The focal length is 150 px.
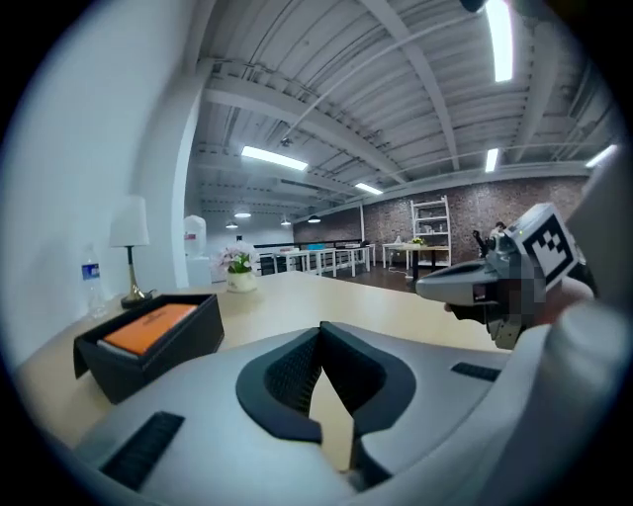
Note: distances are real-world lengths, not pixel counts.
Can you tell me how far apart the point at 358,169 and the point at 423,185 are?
85.04 inches

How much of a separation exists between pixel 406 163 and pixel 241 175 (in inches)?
169.92

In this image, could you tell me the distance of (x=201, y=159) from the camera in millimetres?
2198

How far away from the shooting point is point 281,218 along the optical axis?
17.657 feet

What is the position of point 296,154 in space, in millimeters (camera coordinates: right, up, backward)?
(-472, 2078, -2894)

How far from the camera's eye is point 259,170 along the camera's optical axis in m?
2.995

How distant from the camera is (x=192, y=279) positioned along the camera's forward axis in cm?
124.9

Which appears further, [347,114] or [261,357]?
[347,114]

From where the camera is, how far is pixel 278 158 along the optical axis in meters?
2.124

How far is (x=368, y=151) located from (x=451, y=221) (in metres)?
3.142

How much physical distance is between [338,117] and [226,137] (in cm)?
193.3

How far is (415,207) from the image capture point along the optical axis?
3918 millimetres

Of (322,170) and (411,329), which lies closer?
(411,329)

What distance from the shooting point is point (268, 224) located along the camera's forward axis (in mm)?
5076

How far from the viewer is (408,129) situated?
6.657 feet

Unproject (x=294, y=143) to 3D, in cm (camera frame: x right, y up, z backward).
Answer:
(-45.9, 206.3, -250.8)

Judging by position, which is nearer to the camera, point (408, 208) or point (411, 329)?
point (411, 329)
